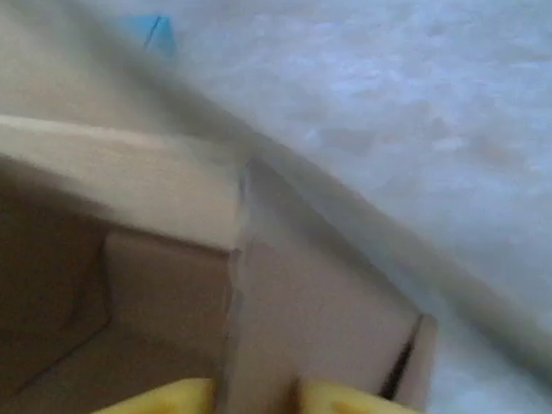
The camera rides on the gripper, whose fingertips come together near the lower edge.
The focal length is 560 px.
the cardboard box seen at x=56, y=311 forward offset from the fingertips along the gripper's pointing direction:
0.108 m.
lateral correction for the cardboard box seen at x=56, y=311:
Left.
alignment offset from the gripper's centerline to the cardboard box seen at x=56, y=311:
Left 0.075 m and down 0.063 m.
